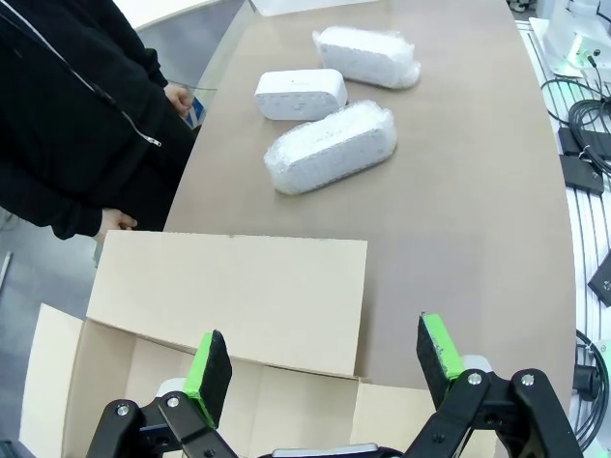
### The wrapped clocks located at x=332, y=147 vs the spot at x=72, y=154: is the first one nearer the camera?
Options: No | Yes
Yes

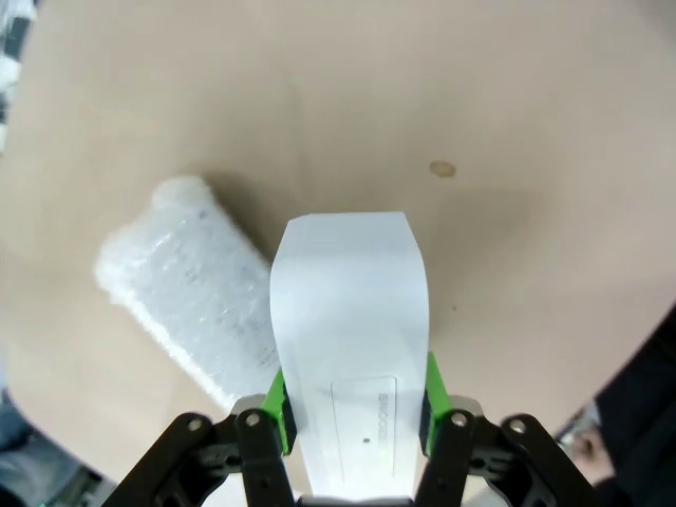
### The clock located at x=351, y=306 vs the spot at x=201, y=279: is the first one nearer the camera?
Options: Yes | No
Yes

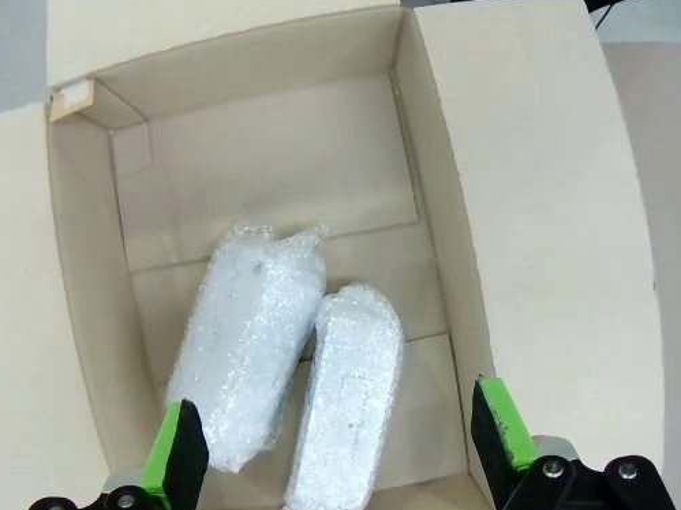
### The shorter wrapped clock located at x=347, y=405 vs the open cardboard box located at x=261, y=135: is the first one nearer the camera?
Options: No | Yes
Yes

